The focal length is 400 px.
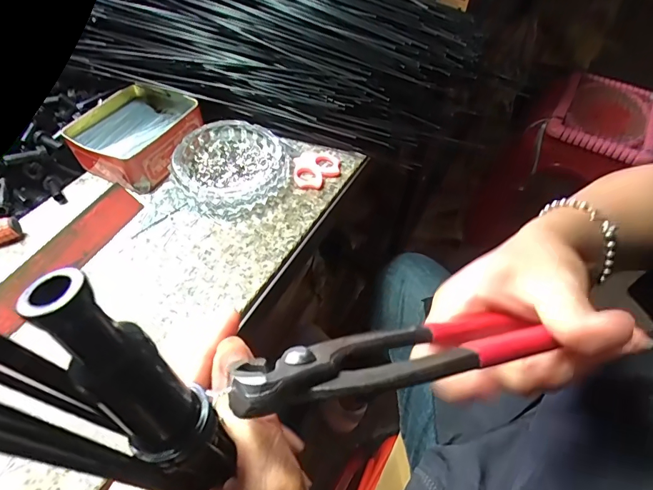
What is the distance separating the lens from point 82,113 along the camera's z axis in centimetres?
45.0

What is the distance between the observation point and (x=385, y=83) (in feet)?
1.513

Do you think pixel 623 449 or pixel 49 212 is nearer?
pixel 623 449

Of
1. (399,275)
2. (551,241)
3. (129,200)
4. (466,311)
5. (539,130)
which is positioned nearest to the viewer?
(466,311)

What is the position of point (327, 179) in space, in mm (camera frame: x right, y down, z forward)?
(1, -75, 457)

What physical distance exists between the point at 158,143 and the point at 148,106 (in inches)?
3.64

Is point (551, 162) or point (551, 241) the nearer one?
point (551, 241)

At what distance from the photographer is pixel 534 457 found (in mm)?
270

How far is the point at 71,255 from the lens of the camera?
1.215 ft

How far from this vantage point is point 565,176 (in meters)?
1.087

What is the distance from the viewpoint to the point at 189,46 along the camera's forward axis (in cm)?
46.1

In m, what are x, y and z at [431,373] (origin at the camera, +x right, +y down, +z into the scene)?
(0.038, 0.046, 0.144)

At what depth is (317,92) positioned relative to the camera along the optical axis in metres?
0.462

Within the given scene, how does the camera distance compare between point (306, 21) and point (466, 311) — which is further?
point (306, 21)

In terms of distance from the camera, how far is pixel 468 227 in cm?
133.7

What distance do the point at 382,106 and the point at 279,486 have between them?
0.426m

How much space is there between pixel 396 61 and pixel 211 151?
0.237 meters

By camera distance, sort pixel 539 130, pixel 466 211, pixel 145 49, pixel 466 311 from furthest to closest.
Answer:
pixel 466 211
pixel 539 130
pixel 145 49
pixel 466 311

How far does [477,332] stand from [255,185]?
11.79 inches

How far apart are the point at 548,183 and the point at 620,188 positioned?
37.33 inches

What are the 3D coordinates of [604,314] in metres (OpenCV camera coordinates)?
(0.102, 0.026, 0.147)

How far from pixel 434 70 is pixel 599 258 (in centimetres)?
30.7

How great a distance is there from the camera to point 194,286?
0.367 meters
